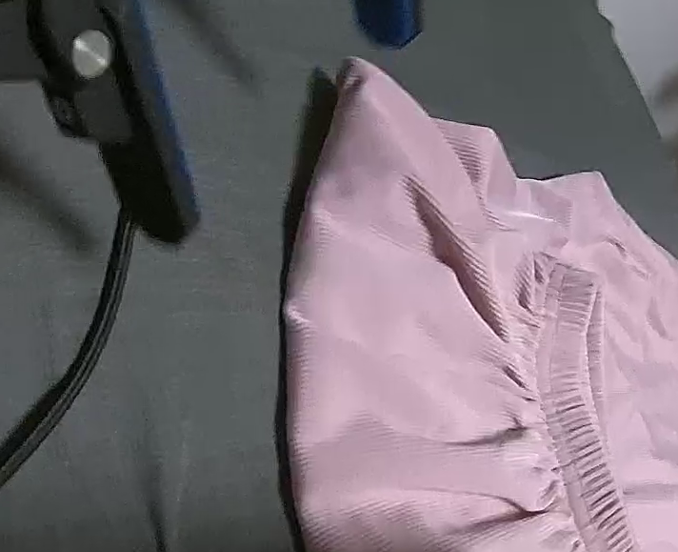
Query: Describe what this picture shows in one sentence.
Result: A pink piece of clothing with a gathered band lies on a dark grey surface, with black and blue gripper parts and a cable at the left and top.
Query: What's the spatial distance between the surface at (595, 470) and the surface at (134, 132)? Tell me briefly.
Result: Looks like 16.7 cm.
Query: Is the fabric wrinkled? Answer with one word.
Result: Yes
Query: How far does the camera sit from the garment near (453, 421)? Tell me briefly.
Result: 18.1 cm from the camera.
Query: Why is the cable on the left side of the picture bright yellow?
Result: The cable on the left isn't yellow; it is black or dark grey.
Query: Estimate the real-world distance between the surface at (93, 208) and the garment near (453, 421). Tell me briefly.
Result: About 10.5 cm.
